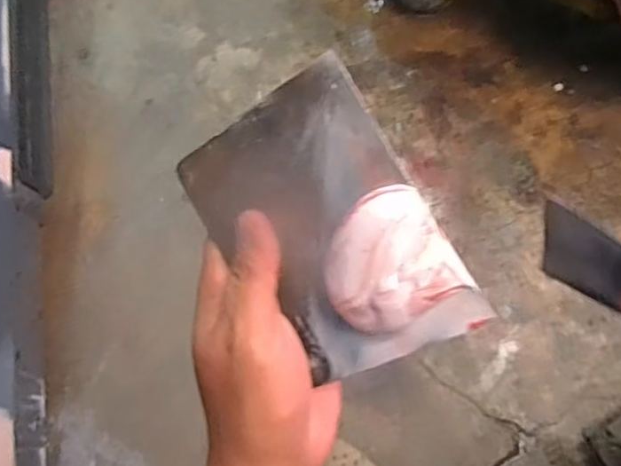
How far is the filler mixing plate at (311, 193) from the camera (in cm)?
30.3
